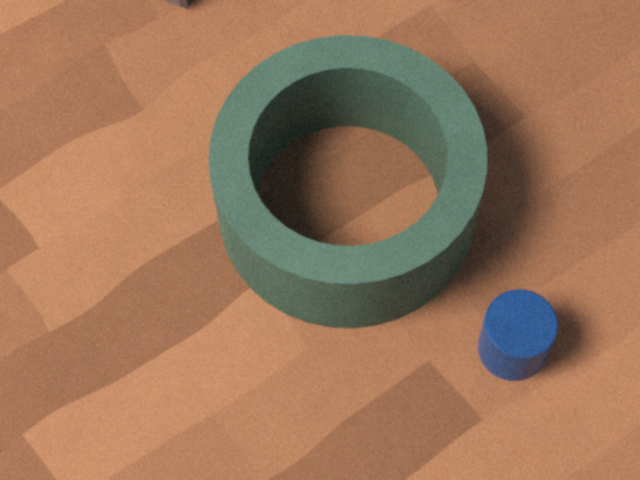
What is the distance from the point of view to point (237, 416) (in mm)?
528

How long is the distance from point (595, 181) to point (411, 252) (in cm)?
10.7

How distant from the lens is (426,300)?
542 mm

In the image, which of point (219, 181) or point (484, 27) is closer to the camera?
point (219, 181)

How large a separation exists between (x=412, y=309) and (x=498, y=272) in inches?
1.55

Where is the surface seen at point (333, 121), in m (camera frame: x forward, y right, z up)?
(0.574, 0.006, 0.050)

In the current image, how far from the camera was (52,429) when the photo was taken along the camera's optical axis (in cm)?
52.7

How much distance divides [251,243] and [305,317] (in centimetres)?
4.8

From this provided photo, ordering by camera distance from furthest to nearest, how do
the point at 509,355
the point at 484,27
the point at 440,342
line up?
the point at 484,27, the point at 440,342, the point at 509,355

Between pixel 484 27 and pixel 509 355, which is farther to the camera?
pixel 484 27

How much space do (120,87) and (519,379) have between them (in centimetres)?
21.1

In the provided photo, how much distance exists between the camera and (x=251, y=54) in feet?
1.947

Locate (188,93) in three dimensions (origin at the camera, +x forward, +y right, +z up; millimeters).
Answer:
(586, -56, 63)

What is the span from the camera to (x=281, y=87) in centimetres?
53.2

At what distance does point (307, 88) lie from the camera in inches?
21.36

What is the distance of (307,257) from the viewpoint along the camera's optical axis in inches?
19.79

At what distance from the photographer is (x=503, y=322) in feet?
1.677

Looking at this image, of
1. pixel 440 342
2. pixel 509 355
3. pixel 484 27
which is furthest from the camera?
pixel 484 27

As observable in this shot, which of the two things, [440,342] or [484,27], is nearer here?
[440,342]

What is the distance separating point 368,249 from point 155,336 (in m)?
0.098

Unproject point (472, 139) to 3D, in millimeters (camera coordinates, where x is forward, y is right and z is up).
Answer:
(521, 58, 38)

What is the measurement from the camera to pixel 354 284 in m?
0.499

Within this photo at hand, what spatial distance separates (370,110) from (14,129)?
15.2cm
